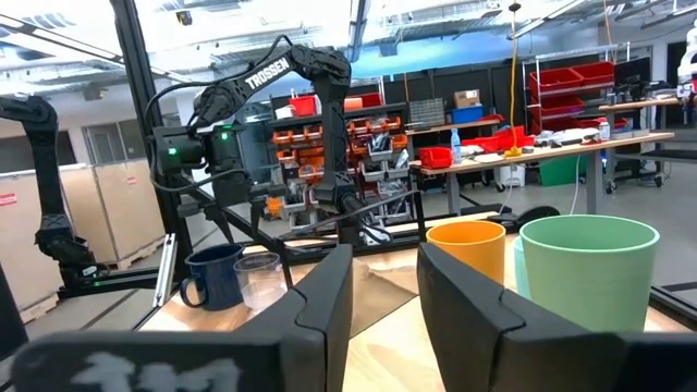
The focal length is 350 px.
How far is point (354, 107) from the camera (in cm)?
232.3
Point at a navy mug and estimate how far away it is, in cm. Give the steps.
Location: (211, 261)
Edges: (210, 309), (212, 247)
Apparent span = √((212 - 210)² + (309 - 247)²) = 62 px
Physical span ≈ 10.9 cm
Depth = focal length × physical span / apparent span = 350 × 10.9 / 62 = 61.5 cm
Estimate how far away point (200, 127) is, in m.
0.570
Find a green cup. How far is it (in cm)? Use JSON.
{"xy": [589, 252], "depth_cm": 22.3}
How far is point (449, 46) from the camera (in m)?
4.840
